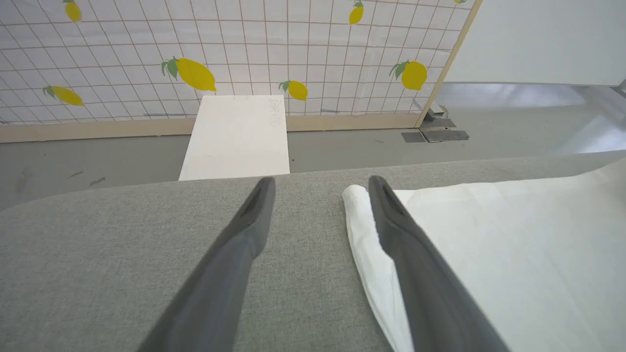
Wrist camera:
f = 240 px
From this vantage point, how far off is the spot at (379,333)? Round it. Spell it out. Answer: fifteen centimetres
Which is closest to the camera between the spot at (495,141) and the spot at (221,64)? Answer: the spot at (221,64)
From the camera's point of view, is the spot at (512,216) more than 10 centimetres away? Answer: yes
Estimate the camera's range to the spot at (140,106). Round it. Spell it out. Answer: sixty-six centimetres
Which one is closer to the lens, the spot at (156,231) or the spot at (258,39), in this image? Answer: the spot at (156,231)
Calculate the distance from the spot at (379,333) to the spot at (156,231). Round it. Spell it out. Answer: eighteen centimetres
